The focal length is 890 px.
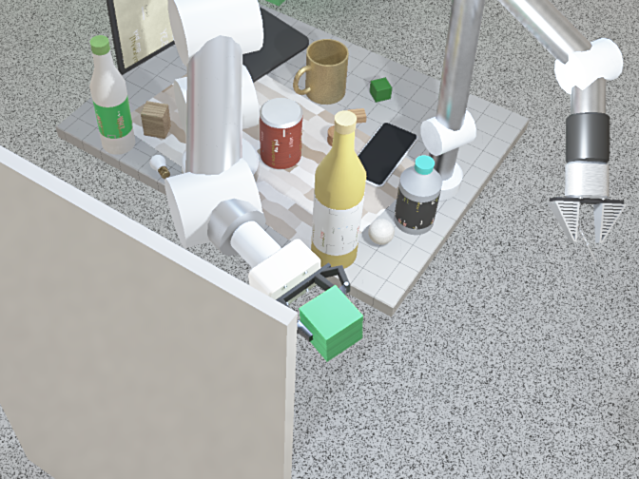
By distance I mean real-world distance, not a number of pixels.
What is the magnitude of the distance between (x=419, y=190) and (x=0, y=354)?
0.840 meters

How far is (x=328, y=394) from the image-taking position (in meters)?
2.265

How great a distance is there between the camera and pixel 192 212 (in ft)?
3.920

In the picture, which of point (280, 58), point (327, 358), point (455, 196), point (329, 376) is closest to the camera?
point (327, 358)

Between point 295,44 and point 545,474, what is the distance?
1.182 m

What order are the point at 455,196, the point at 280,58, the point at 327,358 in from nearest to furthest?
the point at 327,358
the point at 455,196
the point at 280,58

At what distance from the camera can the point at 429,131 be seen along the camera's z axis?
1.454m

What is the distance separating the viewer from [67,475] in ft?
6.542

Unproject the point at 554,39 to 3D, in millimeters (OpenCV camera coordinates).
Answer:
(322, -274, 1235)

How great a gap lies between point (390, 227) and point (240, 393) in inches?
17.50

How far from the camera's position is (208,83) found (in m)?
1.234

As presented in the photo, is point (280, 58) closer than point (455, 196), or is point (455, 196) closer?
point (455, 196)

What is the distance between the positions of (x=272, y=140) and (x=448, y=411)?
1030 millimetres

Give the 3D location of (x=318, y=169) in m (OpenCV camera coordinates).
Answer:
(-0.002, -0.103, 1.313)

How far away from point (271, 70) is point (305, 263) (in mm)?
688

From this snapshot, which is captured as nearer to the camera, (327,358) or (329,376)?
(327,358)

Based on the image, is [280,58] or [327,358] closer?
[327,358]

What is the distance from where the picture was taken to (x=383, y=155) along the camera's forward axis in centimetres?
159.7

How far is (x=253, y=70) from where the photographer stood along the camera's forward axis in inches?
67.85

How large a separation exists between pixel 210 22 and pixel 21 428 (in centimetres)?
112.9

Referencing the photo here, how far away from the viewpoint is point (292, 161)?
156.4cm

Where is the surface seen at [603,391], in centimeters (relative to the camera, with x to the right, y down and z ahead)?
(72.4, 38.7, 230.7)

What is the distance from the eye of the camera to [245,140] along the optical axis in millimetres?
1572
